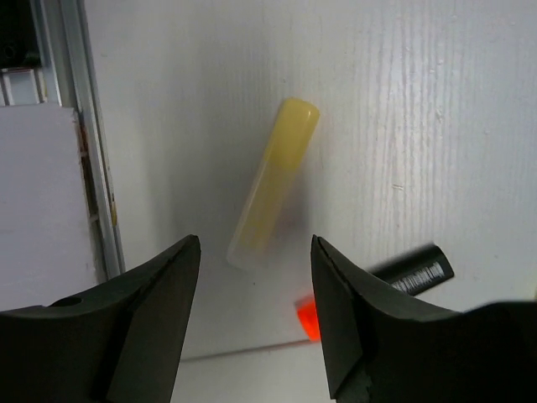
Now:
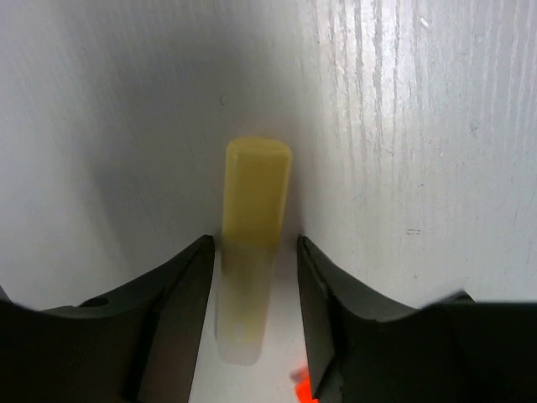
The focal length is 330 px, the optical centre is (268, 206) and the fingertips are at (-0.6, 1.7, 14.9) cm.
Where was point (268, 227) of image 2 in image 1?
[293, 162]
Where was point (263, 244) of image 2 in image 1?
[287, 172]
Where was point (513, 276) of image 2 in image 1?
[472, 236]
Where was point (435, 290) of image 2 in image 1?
[412, 240]
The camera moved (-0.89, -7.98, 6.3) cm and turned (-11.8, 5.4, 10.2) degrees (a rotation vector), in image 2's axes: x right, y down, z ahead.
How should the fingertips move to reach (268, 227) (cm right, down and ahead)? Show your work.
In image 1: (293, 162)
Lens distortion: small
With the camera's turn undone = (293, 162) rotated by (11.8, -5.4, -10.2) degrees = (248, 89)
Shift in y = 89 - 227 = -138 px
Pixels from centre = 89 - 206 = -117 px
Depth = (focal length × move down - pixels from centre × move ahead) / shift = (330 × (-7.98) - (-117) × 6.3) / (-138) = (-2633.4 - (-737.1)) / (-138) = -1896.3 / (-138) = 13.7 cm
Right of the camera = (x - centre x) × depth / focal length = (268 - 268) × 13.7 / 330 = 0.0 cm
Down from the camera = (y - centre y) × depth / focal length = (227 - 206) × 13.7 / 330 = 0.9 cm
From the fingertips = (right, down, depth) - fingertips = (0.0, 0.9, 13.7) - (-0.6, 1.7, 14.9) = (0.6, -0.8, -1.2) cm
Between the fingers? maybe
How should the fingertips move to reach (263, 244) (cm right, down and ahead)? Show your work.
In image 1: (287, 172)
Lens distortion: small
With the camera's turn undone = (287, 172) rotated by (11.8, -5.4, -10.2) degrees = (243, 101)
Shift in y = 101 - 244 = -143 px
Pixels from centre = 101 - 206 = -105 px
Depth = (focal length × move down - pixels from centre × move ahead) / shift = (330 × (-7.98) - (-105) × 6.3) / (-143) = (-2633.4 - (-661.5)) / (-143) = -1971.9 / (-143) = 13.8 cm
Right of the camera = (x - centre x) × depth / focal length = (263 - 268) × 13.8 / 330 = -0.2 cm
Down from the camera = (y - centre y) × depth / focal length = (244 - 206) × 13.8 / 330 = 1.6 cm
From the fingertips = (right, down, depth) - fingertips = (-0.2, 1.6, 13.8) - (-0.6, 1.7, 14.9) = (0.4, -0.1, -1.1) cm
Between the fingers? yes
